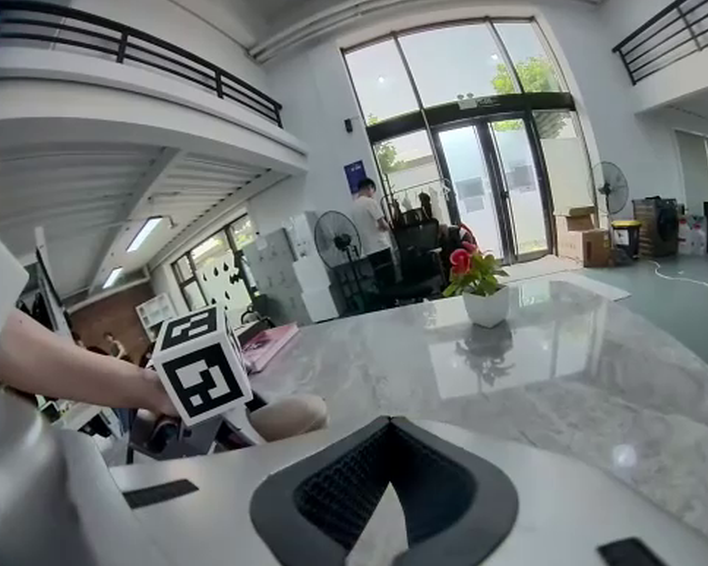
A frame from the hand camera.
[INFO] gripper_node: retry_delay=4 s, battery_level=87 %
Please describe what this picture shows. The picture shows a bright, high-ceilinged indoor space with a glossy grey marbled table holding a potted plant with red flowers, an arm beside a cube with black-and-white markers on the left, and a person standing near large glass doors in the background.
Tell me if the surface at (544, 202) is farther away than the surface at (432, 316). Yep
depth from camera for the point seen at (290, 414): Approx. 0.25 m
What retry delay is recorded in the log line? The recorded retry delay is 4 s.
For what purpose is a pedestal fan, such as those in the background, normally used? A pedestal fan is normally used to circulate air and cool people in a room.
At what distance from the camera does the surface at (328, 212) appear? Approx. 3.24 m
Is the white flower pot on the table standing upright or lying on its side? The white flower pot is standing upright.
